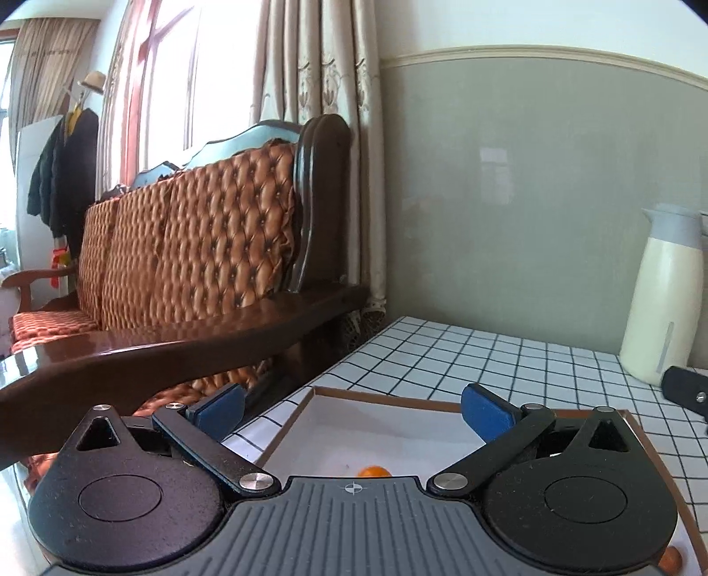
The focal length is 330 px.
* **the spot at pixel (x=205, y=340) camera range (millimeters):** 333
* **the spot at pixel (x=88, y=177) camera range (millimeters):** 1333
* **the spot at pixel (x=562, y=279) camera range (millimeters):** 510
